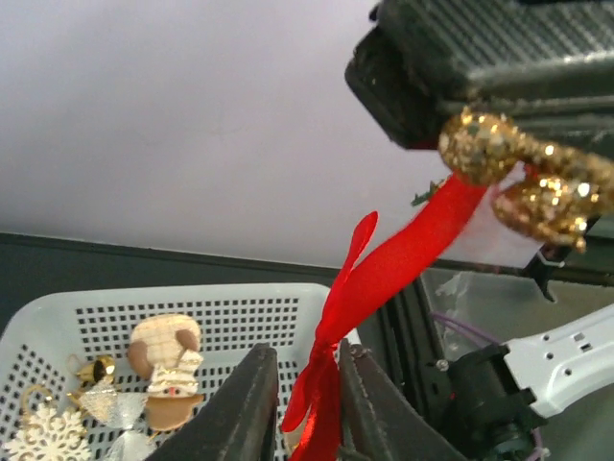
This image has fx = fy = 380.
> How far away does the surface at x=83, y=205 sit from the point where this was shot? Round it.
61cm
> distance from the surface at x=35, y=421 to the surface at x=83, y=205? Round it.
36cm
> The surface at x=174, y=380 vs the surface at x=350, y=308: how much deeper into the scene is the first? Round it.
33cm
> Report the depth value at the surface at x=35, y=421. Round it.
35cm
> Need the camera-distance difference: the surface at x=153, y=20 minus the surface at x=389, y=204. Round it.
-18cm
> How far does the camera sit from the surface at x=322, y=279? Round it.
66cm
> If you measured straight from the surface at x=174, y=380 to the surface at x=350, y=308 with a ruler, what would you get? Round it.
39cm
